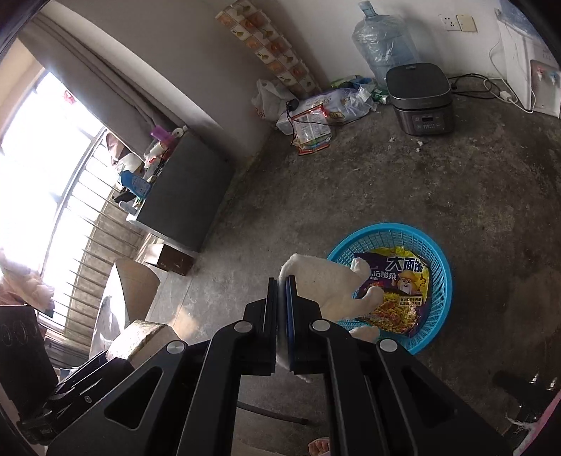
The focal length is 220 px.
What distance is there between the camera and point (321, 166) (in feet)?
2.91

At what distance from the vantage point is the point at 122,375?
0.08 metres

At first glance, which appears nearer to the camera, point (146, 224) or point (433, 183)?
point (433, 183)

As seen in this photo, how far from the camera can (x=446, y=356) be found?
0.33 m

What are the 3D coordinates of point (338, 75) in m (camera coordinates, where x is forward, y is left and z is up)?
(1.061, -0.353, 0.932)

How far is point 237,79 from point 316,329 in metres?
1.37

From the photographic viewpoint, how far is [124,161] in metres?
1.21

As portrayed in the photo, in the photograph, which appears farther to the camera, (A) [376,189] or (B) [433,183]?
(A) [376,189]

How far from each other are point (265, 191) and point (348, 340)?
3.269 ft

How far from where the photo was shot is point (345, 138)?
34.28 inches

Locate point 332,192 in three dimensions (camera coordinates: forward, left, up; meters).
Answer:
(0.783, -0.192, 0.130)

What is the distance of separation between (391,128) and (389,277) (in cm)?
62.9

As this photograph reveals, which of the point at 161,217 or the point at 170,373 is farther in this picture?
the point at 161,217

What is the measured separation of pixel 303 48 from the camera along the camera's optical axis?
0.96 m

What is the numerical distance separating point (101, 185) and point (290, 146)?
6.638 feet

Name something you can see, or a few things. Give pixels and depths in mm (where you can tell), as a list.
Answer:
- purple-yellow noodle wrapper (398, 295): 422 mm
- crumpled white tissue (327, 284)
- blue basket (437, 266): 300 mm

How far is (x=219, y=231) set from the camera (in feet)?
3.70

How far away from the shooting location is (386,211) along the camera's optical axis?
0.62 meters
